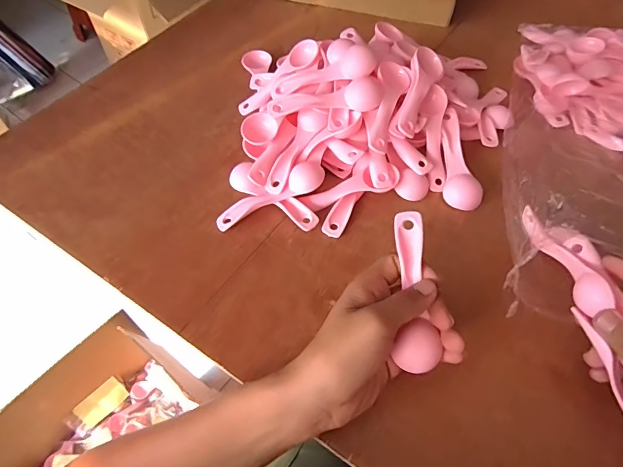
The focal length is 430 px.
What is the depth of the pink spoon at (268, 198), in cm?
40.5
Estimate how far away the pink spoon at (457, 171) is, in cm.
43.0
